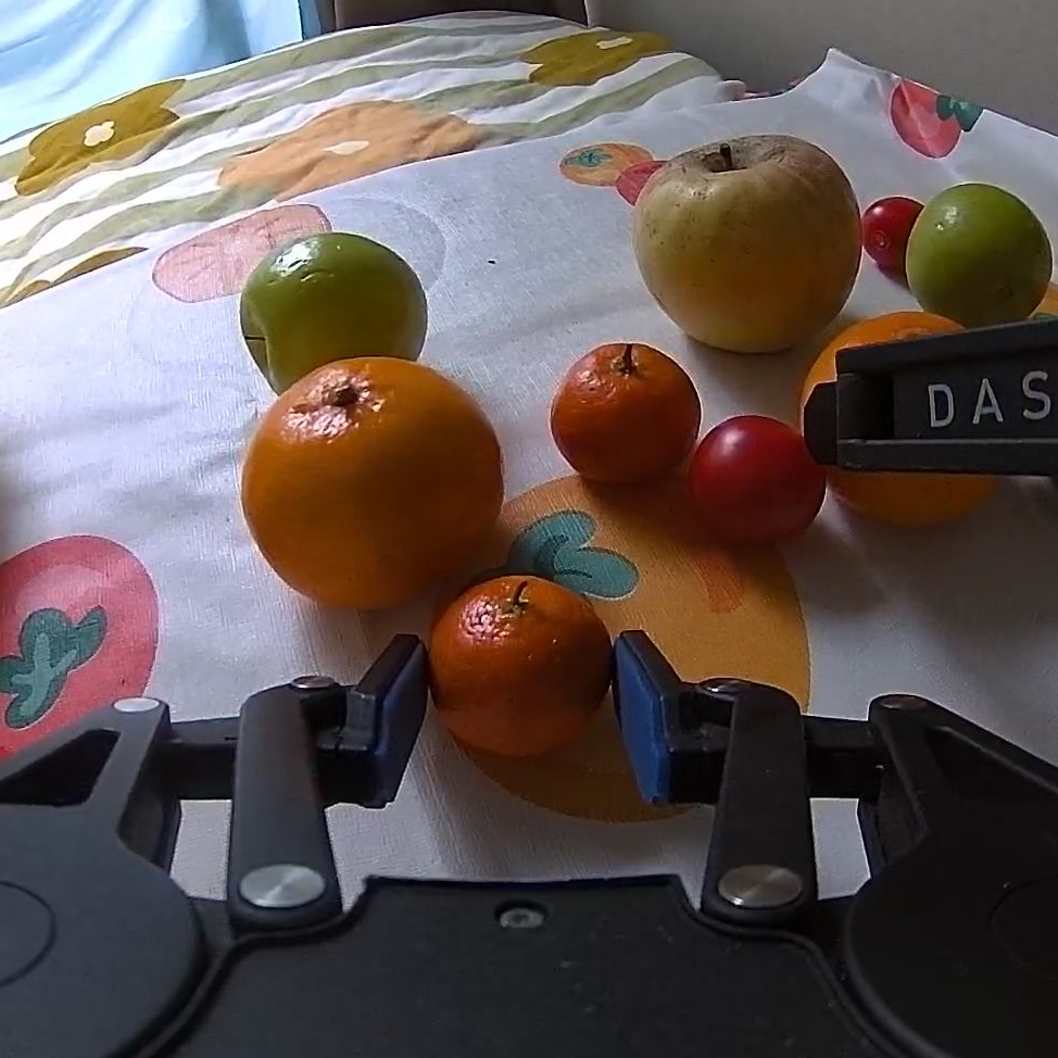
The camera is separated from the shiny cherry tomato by 18.4 cm.
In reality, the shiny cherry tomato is 3.4 cm wide.
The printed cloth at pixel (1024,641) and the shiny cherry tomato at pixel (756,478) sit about 8.0 cm from each other.
